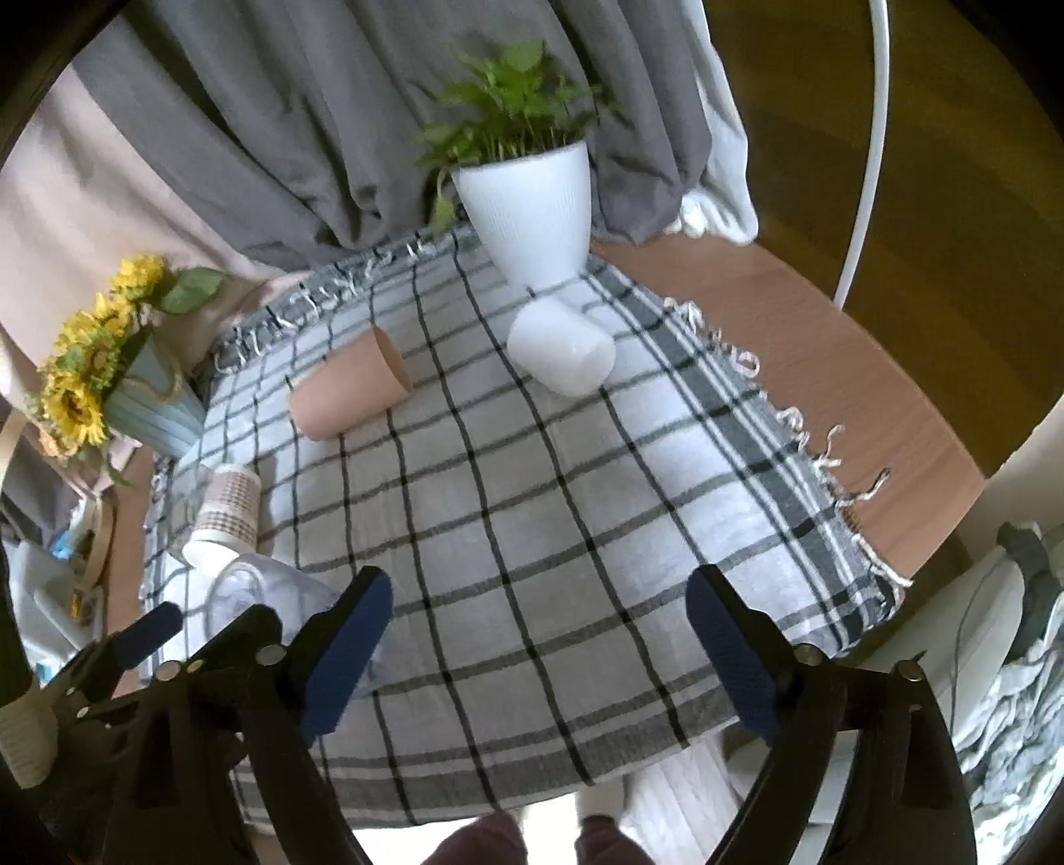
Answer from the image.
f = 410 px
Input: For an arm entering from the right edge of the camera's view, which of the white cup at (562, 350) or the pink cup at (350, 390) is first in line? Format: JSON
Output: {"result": "the white cup"}
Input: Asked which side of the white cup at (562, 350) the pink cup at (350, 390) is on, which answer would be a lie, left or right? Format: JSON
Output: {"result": "right"}
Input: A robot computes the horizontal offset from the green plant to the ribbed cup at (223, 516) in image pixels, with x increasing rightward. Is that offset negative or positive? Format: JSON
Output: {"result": "negative"}
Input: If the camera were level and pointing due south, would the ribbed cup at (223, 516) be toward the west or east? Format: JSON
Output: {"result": "east"}
